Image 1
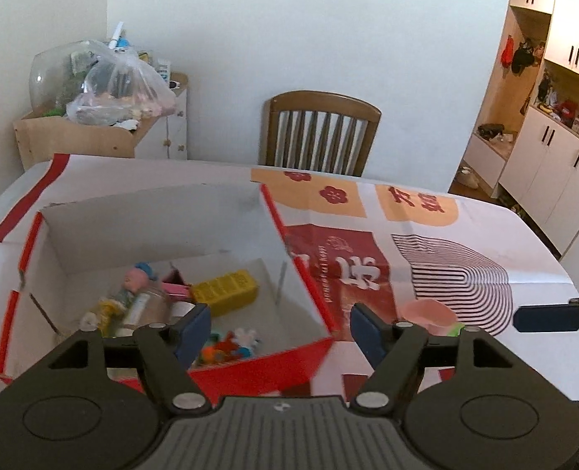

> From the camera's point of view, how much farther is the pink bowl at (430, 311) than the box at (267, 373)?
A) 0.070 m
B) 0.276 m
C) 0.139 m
C
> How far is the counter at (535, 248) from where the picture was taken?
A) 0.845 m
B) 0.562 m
B
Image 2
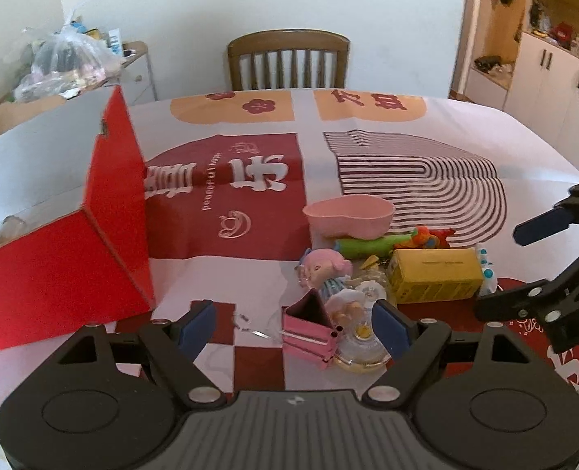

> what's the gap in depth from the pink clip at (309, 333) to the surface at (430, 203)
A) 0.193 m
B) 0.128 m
B
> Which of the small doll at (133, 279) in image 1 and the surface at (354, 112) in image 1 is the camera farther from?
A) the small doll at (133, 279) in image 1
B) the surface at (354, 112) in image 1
B
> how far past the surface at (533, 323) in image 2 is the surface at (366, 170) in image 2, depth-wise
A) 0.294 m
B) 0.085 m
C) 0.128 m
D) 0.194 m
C
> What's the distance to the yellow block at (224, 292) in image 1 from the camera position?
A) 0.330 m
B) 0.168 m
A
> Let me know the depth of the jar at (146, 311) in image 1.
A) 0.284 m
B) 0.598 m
A
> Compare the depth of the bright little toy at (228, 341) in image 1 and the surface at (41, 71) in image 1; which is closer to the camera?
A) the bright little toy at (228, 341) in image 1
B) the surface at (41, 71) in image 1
A
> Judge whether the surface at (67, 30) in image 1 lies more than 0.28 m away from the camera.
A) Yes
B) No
A
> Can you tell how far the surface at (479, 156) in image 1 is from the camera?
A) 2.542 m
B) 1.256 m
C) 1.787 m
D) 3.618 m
A
